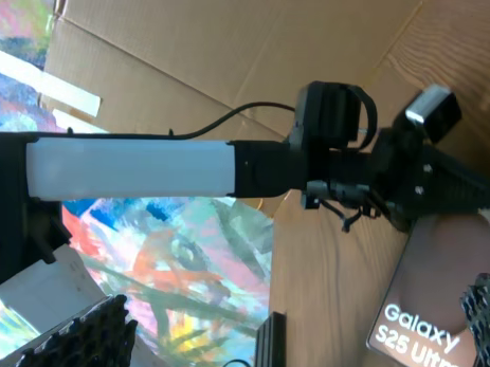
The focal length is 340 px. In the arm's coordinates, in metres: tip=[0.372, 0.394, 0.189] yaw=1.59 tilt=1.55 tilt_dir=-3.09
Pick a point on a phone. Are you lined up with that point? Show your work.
Phone: pixel (461, 246)
Going straight down, the gripper lands: below the image
Offset right in the image: about 0.000 m
Offset up in the image: about 0.164 m
Image right, in the arm's axes = (cos(yaw), sin(yaw)) = (cos(1.59), sin(1.59)) = (-0.019, 1.000)
Image up, in the arm's axes = (-sin(yaw), cos(yaw)) = (-1.000, -0.019)
Move = offset right * image right + offset up * image up = 0.000 * (-0.019, 1.000) + 0.164 * (-1.000, -0.019) = (-0.164, -0.003) m
Target = tip + move = (0.372, 0.394) + (-0.164, -0.003) = (0.208, 0.391) m
Distance to move = sqrt((-0.164)^2 + (-0.003)^2) = 0.164 m
Lined up (within 0.02 m)? 0.164 >= 0.02, so no
